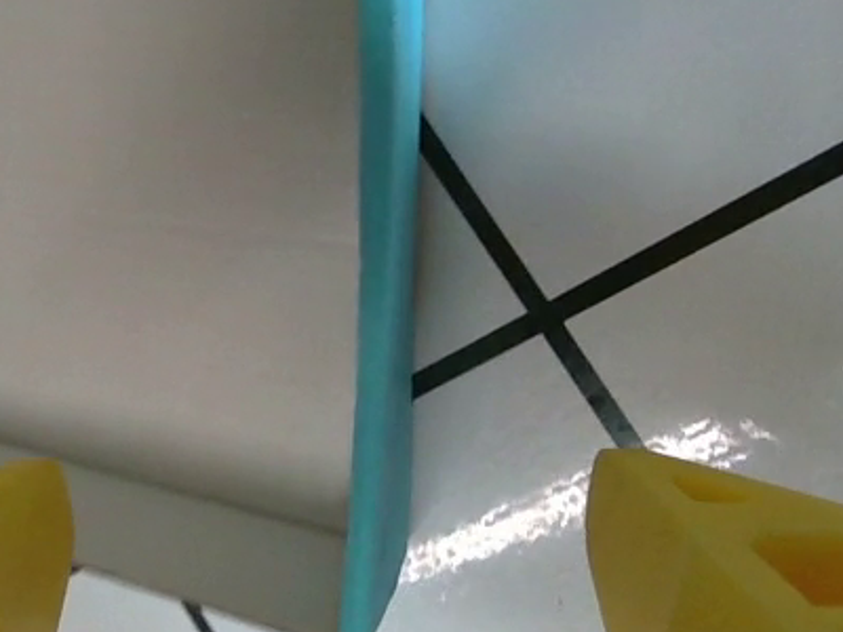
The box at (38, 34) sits 4.4 inches from the gripper's fingertips.
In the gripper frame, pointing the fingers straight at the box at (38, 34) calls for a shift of 2.2 inches left and 1.1 inches up.
